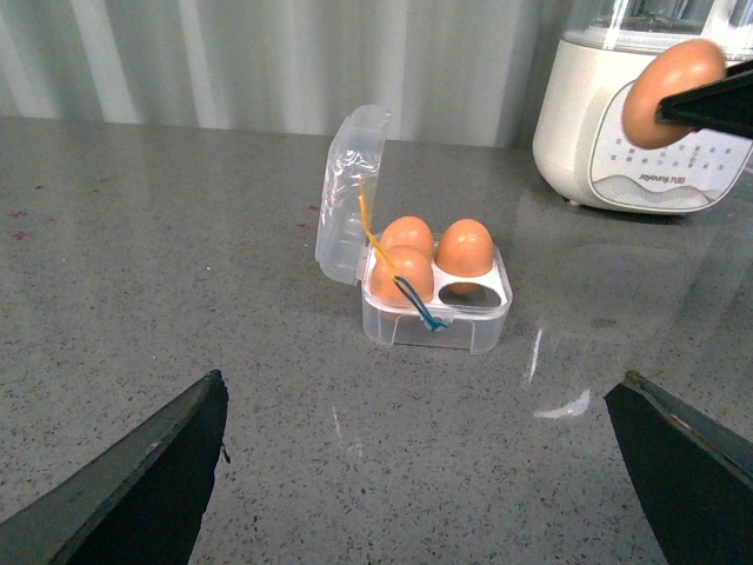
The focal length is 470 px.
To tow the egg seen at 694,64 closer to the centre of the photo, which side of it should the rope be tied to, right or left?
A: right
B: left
B
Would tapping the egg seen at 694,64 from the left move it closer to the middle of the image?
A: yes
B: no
B
